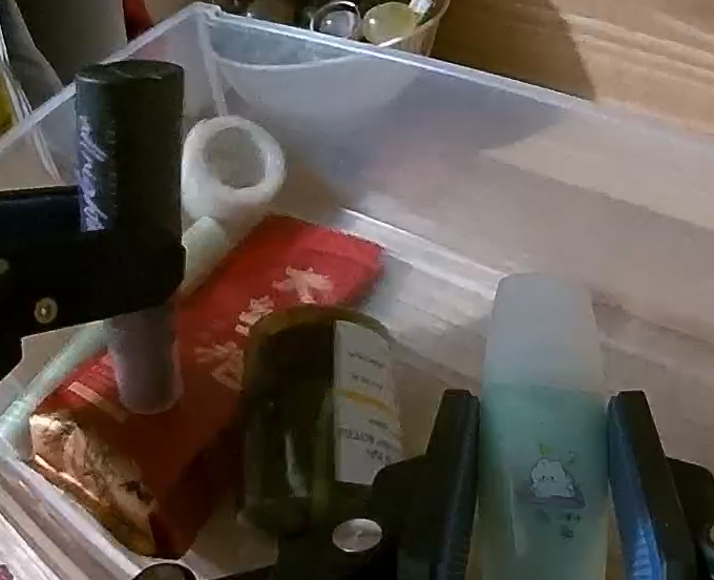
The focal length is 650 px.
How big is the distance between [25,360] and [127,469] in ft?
0.262

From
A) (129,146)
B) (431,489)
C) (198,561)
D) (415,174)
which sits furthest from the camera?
(415,174)

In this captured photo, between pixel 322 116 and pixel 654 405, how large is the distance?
0.481 feet

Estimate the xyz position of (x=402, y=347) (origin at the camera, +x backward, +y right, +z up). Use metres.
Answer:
(-0.208, 0.014, -0.018)

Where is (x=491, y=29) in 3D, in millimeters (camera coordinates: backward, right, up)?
(-284, 59, 122)

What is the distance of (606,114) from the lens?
0.155 m

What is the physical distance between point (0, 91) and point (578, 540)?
1.162ft

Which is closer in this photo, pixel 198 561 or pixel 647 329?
pixel 198 561

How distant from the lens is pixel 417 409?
0.192 metres

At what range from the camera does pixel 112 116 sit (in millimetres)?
129

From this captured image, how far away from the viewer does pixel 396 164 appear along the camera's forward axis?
0.216 meters

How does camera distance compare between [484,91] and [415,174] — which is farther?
[415,174]

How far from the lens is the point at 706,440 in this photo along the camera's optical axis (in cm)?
16.6

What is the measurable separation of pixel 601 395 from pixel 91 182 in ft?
0.381

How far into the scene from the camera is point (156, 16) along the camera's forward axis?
0.265 meters

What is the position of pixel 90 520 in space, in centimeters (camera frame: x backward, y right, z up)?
(-18.5, -8.8, -7.1)

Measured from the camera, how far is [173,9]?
268 mm

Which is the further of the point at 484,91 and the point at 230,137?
the point at 230,137

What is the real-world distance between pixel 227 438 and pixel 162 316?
0.124 feet

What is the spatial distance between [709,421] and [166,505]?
0.154 meters

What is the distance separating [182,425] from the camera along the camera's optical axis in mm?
170

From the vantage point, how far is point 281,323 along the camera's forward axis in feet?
0.532

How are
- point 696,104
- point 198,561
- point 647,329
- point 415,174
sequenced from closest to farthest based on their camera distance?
point 198,561
point 647,329
point 415,174
point 696,104
